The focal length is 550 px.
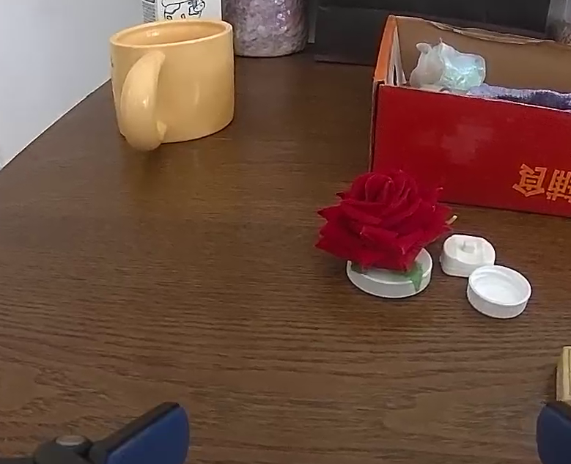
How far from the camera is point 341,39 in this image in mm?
584

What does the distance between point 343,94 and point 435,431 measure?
14.58 inches

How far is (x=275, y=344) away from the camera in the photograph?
0.226m

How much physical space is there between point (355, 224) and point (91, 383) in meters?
0.132

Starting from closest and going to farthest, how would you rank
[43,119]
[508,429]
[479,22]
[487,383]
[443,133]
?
[508,429] → [487,383] → [443,133] → [479,22] → [43,119]

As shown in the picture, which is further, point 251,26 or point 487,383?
point 251,26

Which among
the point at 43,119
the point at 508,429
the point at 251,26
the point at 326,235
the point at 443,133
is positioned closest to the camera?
the point at 508,429

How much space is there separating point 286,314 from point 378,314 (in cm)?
4.1

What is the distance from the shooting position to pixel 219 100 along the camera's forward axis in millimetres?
409

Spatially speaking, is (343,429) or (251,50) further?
(251,50)

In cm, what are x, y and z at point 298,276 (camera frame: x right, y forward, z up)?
(0.6, 26.5, -2.2)

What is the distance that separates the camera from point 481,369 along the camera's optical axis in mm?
210

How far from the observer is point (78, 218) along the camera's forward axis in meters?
0.318

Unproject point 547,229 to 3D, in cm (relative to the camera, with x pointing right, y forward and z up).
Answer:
(15.5, 30.0, 0.3)

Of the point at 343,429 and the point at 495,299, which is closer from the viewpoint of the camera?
the point at 343,429

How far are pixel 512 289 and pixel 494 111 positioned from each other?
10.4 cm

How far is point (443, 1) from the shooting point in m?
0.546

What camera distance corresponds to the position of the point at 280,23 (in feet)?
1.953

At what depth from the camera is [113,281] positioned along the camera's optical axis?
26.5 cm

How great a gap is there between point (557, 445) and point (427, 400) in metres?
0.095

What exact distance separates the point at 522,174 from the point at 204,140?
23.2 cm

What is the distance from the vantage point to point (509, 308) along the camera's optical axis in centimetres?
23.1

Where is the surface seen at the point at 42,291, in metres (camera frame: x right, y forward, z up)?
(-0.125, 0.259, -0.028)
